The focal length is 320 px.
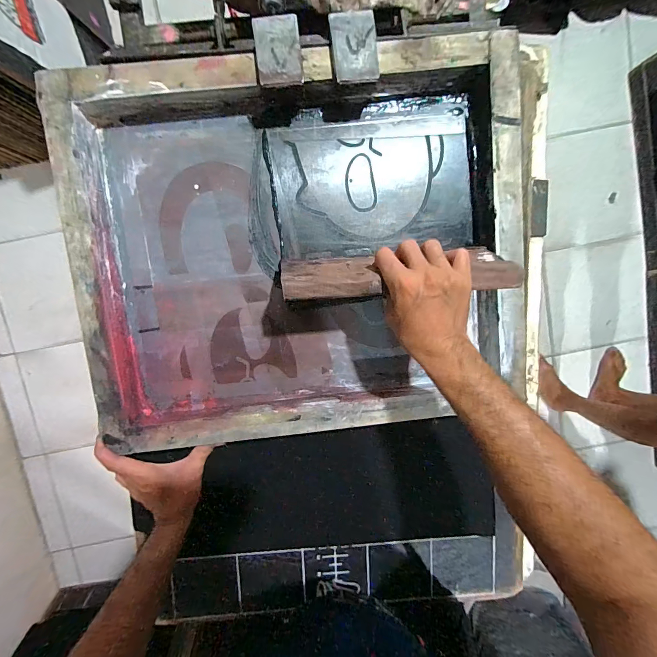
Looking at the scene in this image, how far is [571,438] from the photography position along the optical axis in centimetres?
135.9

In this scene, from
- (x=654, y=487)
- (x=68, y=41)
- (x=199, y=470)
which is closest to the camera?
(x=199, y=470)

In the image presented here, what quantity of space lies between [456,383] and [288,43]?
1.378 feet

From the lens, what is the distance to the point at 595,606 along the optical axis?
246mm

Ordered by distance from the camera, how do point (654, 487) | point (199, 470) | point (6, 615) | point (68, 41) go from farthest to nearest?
1. point (654, 487)
2. point (6, 615)
3. point (68, 41)
4. point (199, 470)

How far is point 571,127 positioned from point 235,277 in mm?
1390

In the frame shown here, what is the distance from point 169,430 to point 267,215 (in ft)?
1.045

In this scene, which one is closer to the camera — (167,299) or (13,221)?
(167,299)

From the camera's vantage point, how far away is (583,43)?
1.139 meters

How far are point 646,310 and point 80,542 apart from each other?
244.2cm

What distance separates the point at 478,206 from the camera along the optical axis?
450 mm

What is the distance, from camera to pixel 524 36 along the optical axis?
115.0 cm

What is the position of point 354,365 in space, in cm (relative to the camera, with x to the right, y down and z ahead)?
(3.6, 5.5, 46.9)

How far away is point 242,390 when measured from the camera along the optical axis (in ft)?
1.508

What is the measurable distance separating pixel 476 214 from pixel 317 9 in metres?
0.321

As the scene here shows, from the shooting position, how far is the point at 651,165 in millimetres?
1182

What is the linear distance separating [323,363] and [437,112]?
1.222 feet

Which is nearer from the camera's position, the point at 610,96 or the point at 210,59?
the point at 210,59

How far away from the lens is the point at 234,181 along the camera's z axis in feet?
1.408

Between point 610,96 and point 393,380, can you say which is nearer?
point 393,380

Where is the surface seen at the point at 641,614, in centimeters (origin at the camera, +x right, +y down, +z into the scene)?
(20.8, 19.1, 22.2)

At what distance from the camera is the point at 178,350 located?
44.5 centimetres

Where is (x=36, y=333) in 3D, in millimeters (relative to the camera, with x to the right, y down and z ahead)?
(-1170, 22, 1239)
